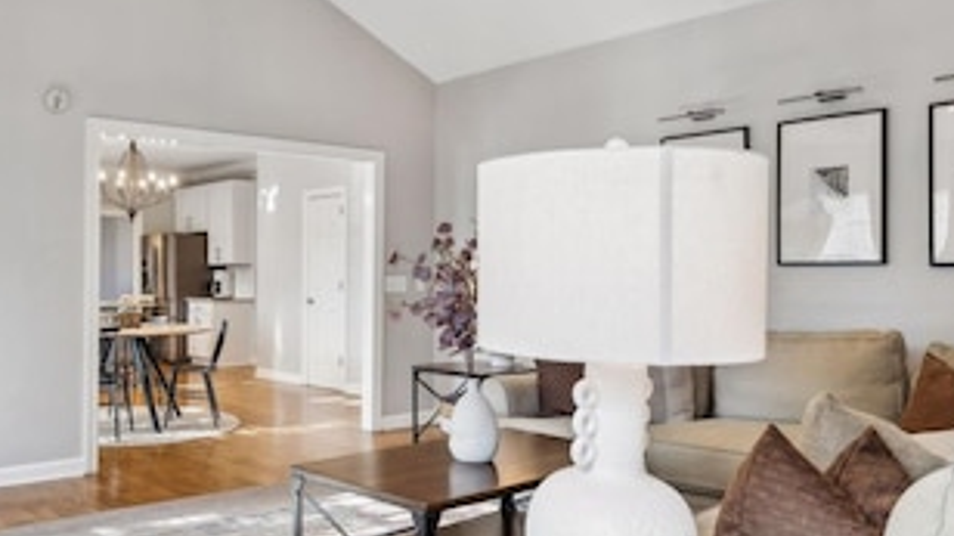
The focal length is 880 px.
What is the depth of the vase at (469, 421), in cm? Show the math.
Edges: (468, 380), (476, 465)
Physical size ≈ 32.0 cm
Size in the image = √((476 − 468)² + (465 − 380)²) = 85 px
Distance from the camera = focal length × physical size / size in the image = 880 × 32.0 / 85 = 331.3 cm
